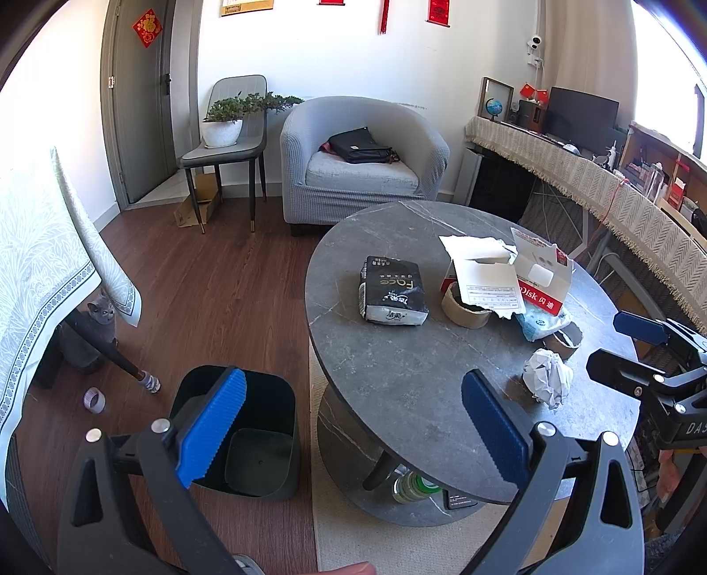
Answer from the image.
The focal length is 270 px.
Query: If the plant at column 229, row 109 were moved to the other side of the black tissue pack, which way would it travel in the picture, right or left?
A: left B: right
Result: B
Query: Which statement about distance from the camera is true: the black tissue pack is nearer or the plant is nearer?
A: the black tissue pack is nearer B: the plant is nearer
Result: A
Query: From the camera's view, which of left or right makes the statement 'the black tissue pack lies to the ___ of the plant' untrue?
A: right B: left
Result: B
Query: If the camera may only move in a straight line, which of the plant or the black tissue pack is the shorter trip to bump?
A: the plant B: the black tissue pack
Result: B
